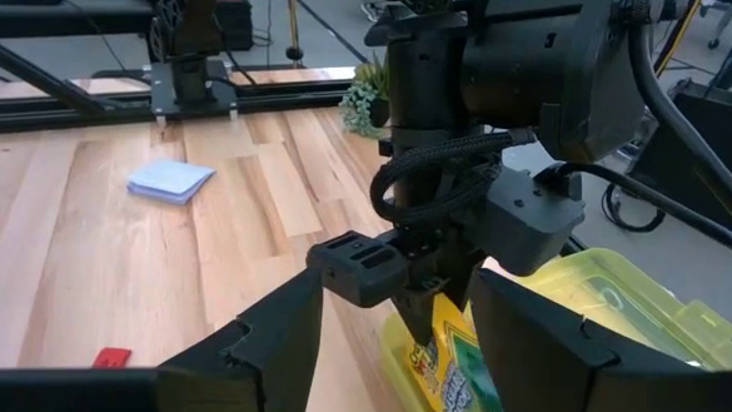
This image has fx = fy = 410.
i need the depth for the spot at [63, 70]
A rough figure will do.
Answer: about 87 centimetres
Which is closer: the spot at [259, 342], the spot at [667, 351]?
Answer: the spot at [259, 342]
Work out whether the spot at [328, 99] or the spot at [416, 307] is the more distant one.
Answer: the spot at [328, 99]
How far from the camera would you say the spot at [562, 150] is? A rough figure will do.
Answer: about 18 centimetres
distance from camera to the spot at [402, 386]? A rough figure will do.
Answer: about 30 centimetres
